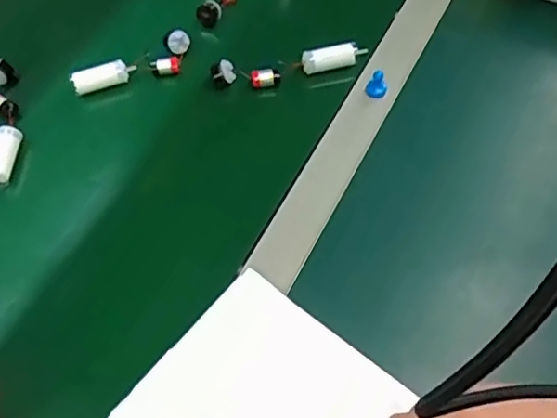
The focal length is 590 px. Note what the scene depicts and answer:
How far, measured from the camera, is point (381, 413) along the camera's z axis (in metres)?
0.401

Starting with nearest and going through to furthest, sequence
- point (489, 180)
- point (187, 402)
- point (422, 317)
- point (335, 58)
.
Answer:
point (187, 402), point (422, 317), point (489, 180), point (335, 58)

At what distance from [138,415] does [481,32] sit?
499mm

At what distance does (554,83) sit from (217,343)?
0.385m

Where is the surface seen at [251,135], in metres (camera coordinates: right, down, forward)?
(-0.027, -0.074, 0.591)

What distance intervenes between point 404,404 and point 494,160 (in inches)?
9.18

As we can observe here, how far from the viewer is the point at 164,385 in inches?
16.10

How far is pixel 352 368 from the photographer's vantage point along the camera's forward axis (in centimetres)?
41.4

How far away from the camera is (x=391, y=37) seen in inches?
22.62

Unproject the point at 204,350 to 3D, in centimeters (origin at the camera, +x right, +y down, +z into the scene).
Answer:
(-5.3, 10.1, 42.3)

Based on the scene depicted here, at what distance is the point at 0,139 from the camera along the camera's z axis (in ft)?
1.713

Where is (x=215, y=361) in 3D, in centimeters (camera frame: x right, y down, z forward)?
(-4.4, 10.8, 41.9)

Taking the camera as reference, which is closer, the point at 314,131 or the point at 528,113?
the point at 528,113

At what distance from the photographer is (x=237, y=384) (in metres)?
0.411

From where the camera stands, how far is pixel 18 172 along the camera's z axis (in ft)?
1.772

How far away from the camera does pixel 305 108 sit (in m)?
0.584

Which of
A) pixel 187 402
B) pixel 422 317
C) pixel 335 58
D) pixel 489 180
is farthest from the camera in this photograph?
pixel 335 58

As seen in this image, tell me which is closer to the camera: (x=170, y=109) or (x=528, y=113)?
(x=528, y=113)

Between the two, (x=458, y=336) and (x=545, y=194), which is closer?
(x=458, y=336)

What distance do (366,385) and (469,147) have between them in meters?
0.243

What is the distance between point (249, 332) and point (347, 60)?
0.281m

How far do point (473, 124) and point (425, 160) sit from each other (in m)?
0.055

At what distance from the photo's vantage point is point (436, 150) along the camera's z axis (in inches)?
21.60
